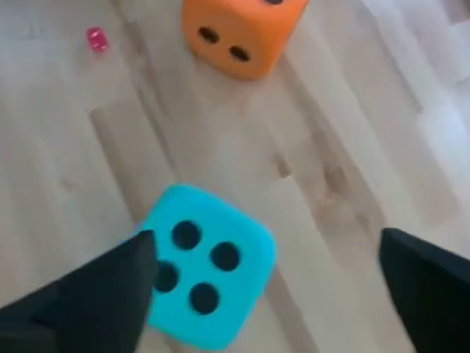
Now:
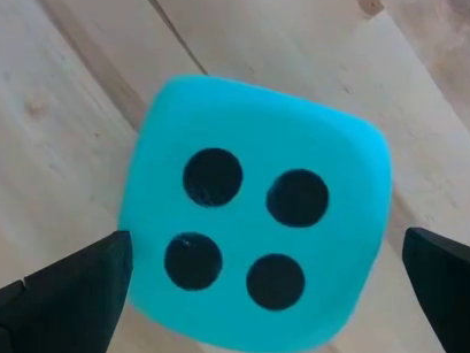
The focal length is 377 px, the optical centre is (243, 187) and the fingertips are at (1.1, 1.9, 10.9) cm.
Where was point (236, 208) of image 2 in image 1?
[194, 254]
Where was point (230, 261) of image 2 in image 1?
[184, 281]
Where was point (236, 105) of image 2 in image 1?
[206, 203]
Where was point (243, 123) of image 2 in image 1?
[207, 212]
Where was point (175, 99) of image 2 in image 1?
[176, 193]
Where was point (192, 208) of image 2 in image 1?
[172, 248]
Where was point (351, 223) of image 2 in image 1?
[249, 275]
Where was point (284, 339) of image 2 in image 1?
[202, 333]
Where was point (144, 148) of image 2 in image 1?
[154, 213]
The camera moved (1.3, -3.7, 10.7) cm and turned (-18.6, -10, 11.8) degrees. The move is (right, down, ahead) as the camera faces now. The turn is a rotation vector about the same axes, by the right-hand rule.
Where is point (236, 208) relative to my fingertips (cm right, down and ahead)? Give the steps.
Same point in image 1: (194, 254)
Lens distortion: small
Without the rotation = (194, 254) rotated by (18.6, 10, -11.8) degrees = (262, 133)
Disparity in y = 133 - 208 = -75 px
Pixels from centre = 133 - 187 = -54 px
Depth = (focal length · move down - pixels from centre · move ahead) / disparity = (377 · (-3.7) - (-54) · 10.7) / (-75) = (-1394.9 - (-577.8)) / (-75) = -817.1 / (-75) = 10.9 cm
Right of the camera = (x - centre x) · depth / focal length = (236 - 243) · 10.9 / 377 = -0.2 cm
Down from the camera = (y - centre y) · depth / focal length = (208 - 187) · 10.9 / 377 = 0.6 cm
Offset = (right, down, depth) - fingertips = (-0.2, 0.6, 10.9) - (1.1, 1.9, 10.9) = (-1.3, -1.3, 0.0) cm
Between the fingers? maybe
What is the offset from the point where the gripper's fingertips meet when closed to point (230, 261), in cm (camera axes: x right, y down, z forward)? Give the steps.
Same point in image 1: (184, 281)
Lens distortion: small
Without the rotation = (184, 281) rotated by (18.6, 10, -11.8) degrees = (258, 160)
Disparity in y = 160 - 261 = -101 px
Pixels from centre = 160 - 187 = -27 px
Depth = (focal length · move down - pixels from centre · move ahead) / disparity = (377 · (-3.7) - (-27) · 10.7) / (-101) = (-1394.9 - (-288.9)) / (-101) = -1106 / (-101) = 11.0 cm
Right of the camera = (x - centre x) · depth / focal length = (230 - 243) · 11.0 / 377 = -0.4 cm
Down from the camera = (y - centre y) · depth / focal length = (261 - 187) · 11.0 / 377 = 2.2 cm
Offset = (right, down, depth) - fingertips = (-0.4, 2.2, 11.0) - (1.1, 1.9, 10.9) = (-1.5, 0.3, 0.1) cm
Between the fingers? yes
